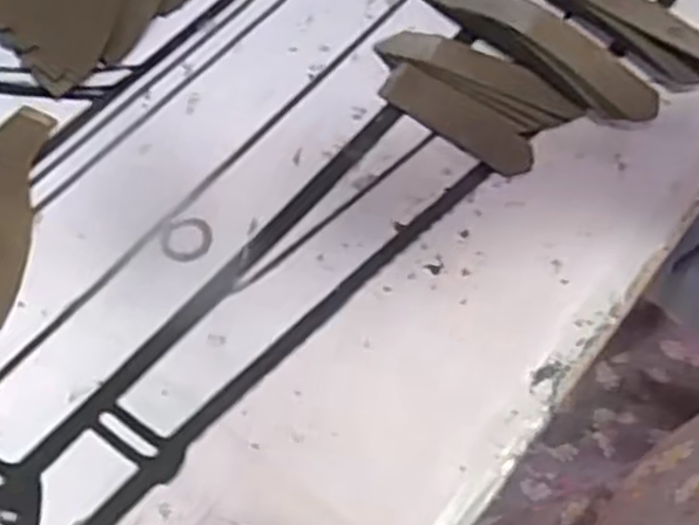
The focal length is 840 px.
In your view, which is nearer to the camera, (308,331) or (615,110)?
(308,331)

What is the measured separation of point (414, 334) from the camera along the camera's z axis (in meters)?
0.465

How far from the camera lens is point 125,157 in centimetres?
51.8

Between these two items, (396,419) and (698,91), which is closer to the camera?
(396,419)

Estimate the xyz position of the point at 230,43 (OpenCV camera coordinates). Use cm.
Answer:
(-7.9, -14.5, 55.8)

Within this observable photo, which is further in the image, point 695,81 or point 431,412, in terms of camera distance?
point 695,81

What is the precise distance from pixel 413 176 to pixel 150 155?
162 millimetres

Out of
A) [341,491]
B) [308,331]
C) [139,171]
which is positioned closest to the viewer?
[341,491]

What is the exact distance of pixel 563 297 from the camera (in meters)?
0.477

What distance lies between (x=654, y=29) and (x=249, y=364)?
0.323m

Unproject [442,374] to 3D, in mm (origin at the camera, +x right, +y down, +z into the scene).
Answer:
(50, 61, 455)

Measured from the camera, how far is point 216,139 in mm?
524

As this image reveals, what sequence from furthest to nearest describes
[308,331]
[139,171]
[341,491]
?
[139,171] > [308,331] > [341,491]

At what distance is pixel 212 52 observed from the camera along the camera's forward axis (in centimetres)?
55.4

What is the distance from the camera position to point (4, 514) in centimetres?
41.1

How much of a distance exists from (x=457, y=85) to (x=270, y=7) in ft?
0.472

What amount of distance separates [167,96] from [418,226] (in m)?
0.183

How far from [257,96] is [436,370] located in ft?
0.697

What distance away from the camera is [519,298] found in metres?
0.477

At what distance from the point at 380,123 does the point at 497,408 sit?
194 mm

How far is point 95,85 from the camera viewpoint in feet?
1.780

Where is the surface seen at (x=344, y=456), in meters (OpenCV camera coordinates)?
(-0.003, 0.100, 0.430)

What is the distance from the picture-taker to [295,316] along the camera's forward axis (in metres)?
0.469
